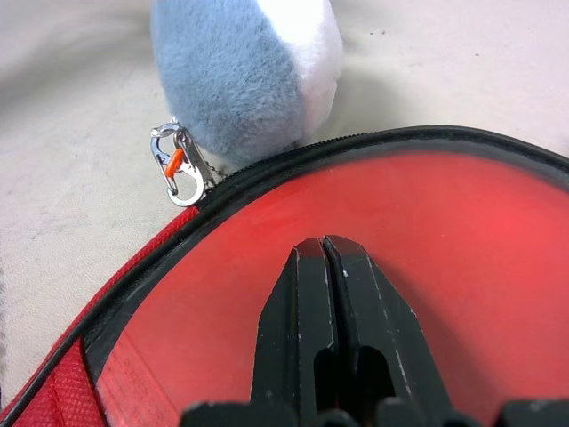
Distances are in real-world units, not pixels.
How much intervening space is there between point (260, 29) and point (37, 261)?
124 millimetres

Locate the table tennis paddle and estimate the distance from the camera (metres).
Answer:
[427, 231], 0.105 metres

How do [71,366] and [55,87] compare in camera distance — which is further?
[55,87]

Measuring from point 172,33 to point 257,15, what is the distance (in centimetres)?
2.7

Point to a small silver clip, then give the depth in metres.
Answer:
(176,165), 0.121 metres

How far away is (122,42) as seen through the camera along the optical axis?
0.24 metres

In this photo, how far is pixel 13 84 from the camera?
8.97 inches

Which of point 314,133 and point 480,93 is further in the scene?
point 480,93

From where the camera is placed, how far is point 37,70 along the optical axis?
0.768 feet

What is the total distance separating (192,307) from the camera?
0.10 meters

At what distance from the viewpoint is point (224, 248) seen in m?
0.11

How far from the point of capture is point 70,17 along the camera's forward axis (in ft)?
0.91

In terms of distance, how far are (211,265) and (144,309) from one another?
0.074 feet

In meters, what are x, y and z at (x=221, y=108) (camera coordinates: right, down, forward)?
(-0.017, -0.032, 0.105)

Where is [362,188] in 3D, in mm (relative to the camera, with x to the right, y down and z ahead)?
(27, -9, 116)

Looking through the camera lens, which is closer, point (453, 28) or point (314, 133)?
point (314, 133)

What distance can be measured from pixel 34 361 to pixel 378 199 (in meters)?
0.13

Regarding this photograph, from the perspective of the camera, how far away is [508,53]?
0.18 m

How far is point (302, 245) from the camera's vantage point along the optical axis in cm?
9.0
